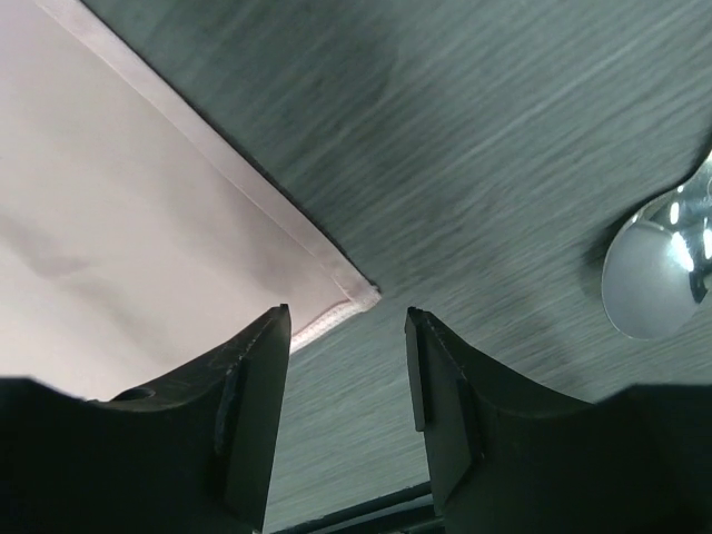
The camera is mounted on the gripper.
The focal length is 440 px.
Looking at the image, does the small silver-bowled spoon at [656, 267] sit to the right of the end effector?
yes
